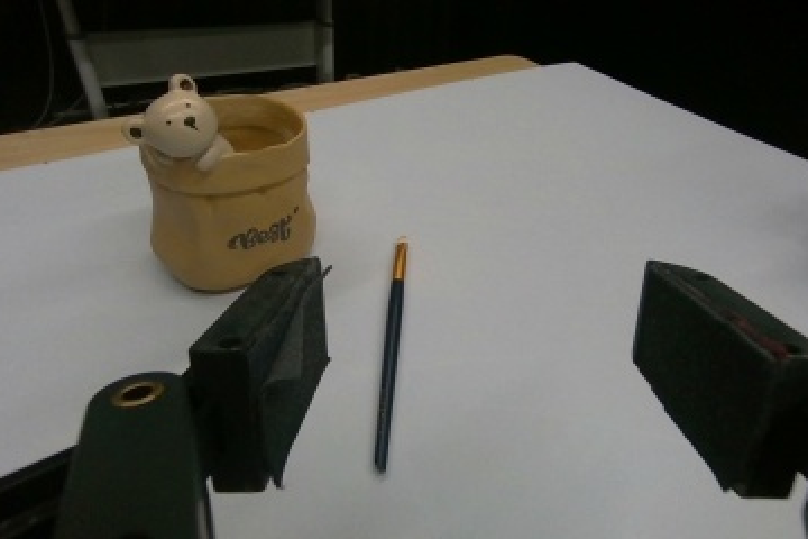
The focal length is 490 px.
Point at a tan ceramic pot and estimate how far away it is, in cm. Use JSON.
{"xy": [232, 212], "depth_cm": 22.7}
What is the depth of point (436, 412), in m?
0.21
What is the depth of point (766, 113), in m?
0.71
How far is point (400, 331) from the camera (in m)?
0.25
